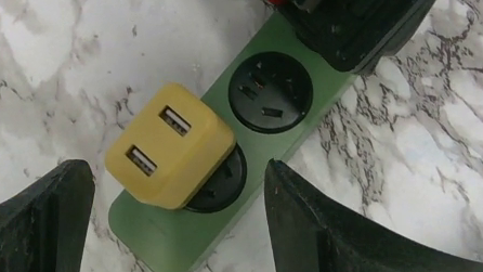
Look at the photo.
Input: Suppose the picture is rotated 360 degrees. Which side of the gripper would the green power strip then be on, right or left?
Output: right
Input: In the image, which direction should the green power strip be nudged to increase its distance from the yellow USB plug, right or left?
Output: right
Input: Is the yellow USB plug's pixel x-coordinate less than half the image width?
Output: yes
